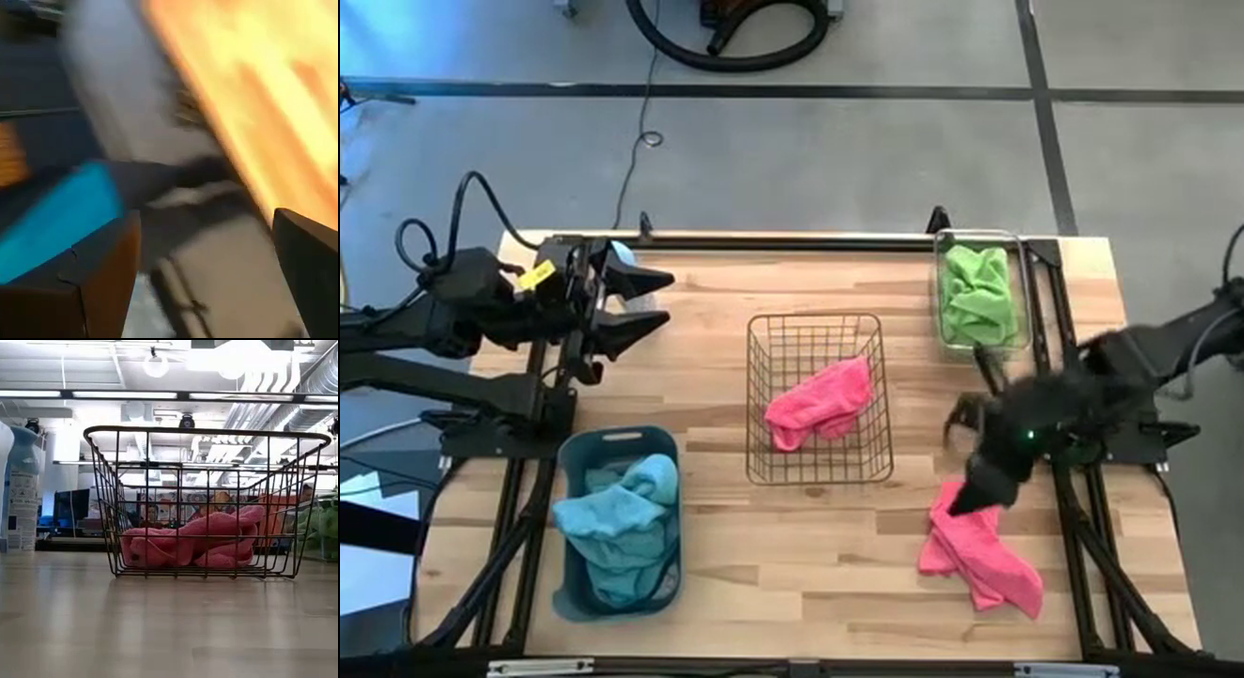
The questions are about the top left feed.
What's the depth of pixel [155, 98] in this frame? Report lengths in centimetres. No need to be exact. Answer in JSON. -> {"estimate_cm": 197}
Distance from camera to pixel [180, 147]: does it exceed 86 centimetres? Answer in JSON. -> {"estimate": true}
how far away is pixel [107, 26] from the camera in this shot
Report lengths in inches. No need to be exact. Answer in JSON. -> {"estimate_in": 92}
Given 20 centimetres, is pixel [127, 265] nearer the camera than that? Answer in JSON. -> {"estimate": true}
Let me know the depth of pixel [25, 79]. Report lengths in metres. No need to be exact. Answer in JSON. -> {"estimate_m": 2.31}
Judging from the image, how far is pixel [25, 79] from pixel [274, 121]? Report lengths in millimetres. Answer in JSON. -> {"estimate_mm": 2348}
